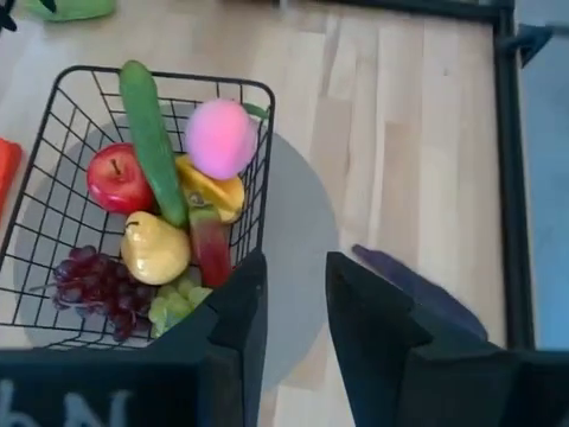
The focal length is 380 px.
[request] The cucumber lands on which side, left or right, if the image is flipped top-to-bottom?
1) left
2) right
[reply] 1
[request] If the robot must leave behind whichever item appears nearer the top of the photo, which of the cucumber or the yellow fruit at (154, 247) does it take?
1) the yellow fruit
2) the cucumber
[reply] 1
